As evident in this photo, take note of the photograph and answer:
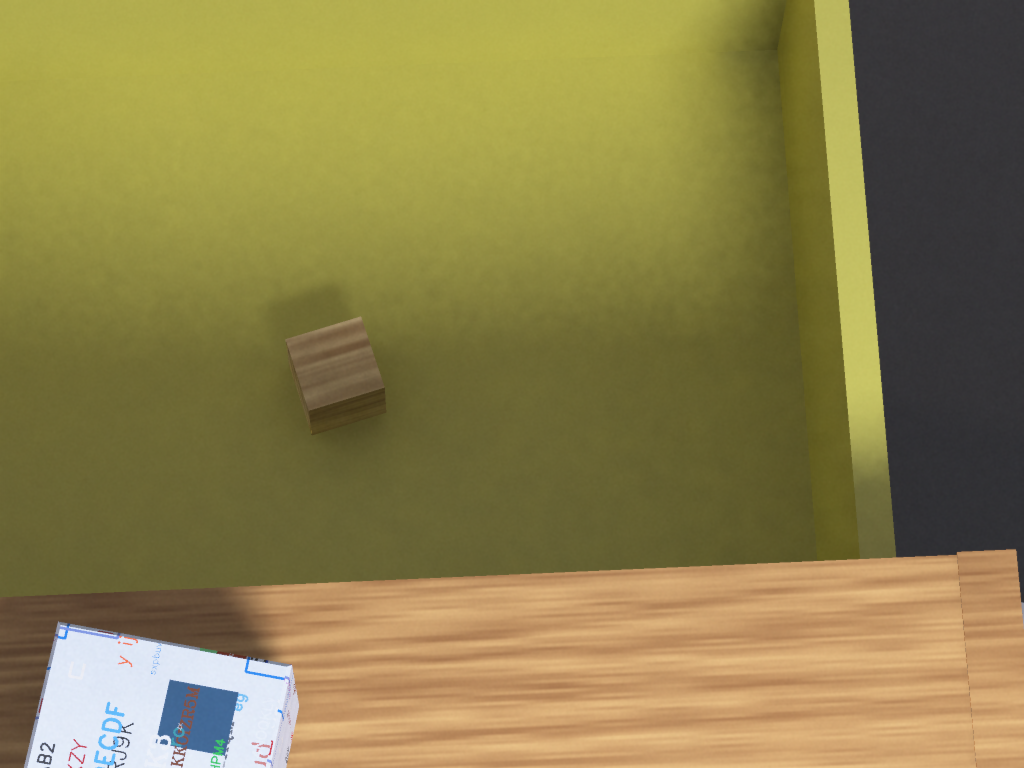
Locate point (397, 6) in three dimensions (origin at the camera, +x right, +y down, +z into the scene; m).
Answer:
(-0.028, -0.093, 0.926)

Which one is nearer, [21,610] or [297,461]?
[21,610]

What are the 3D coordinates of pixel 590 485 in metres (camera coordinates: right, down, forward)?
(0.019, 0.025, 0.924)

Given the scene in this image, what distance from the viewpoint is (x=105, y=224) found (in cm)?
94.5

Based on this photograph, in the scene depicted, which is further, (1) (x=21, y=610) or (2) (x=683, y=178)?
(2) (x=683, y=178)

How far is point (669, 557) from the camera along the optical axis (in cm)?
91.8

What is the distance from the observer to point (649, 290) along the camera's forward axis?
94.0 cm

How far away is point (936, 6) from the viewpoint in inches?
57.85

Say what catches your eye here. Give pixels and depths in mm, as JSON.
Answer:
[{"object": "block", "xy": [336, 375], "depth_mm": 912}]

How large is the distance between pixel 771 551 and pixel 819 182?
0.098 m

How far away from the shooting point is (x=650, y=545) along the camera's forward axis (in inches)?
36.17

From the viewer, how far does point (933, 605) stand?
78.9 cm

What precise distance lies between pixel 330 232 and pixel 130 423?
0.070 m

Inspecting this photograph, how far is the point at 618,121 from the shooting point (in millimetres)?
955

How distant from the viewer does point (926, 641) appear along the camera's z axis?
2.580ft

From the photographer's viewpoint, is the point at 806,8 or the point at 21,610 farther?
the point at 806,8

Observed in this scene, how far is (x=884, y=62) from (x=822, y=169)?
26.42 inches

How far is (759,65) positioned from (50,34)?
7.09 inches
